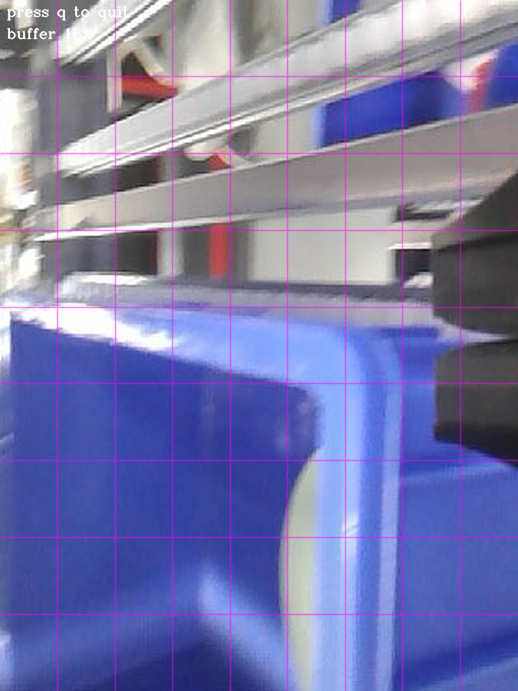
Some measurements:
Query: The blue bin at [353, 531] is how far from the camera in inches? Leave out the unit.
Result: 9.1
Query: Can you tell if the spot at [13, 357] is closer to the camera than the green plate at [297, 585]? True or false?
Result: False.
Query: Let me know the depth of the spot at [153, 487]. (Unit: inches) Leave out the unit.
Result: 27.2
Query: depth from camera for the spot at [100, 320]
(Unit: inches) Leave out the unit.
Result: 16.2
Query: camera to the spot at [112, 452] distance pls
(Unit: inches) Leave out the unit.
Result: 26.5
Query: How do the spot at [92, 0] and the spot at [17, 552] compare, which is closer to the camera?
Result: spot at [17, 552]
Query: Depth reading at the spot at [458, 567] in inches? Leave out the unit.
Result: 10.4
